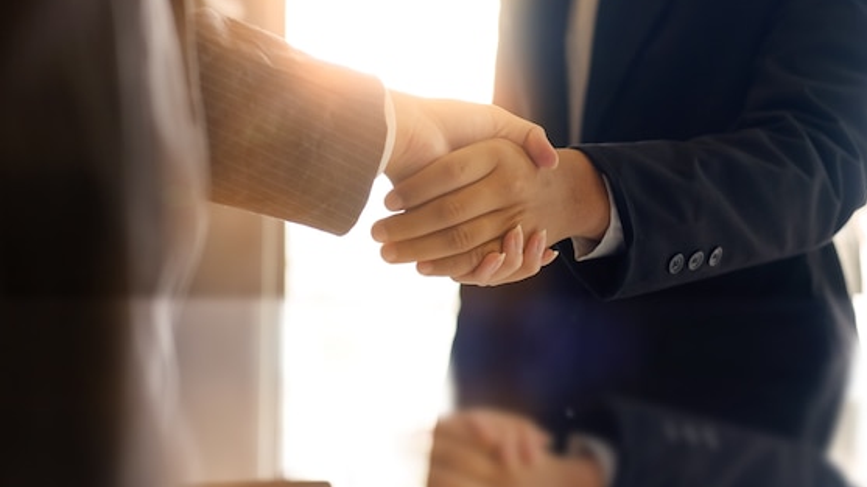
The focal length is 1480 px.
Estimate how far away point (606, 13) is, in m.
1.448
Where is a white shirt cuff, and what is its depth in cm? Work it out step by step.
Pixel: (388, 134)
Edges: (380, 175), (388, 91)
Span in pixels = √((388 - 380)² + (175 - 91)²) = 84 px
Real span ≈ 6.5 cm
Distance = focal length × real span / span in pixels = 1480 × 6.5 / 84 = 114.5 cm
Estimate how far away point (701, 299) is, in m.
1.366
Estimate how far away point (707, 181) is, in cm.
124.5
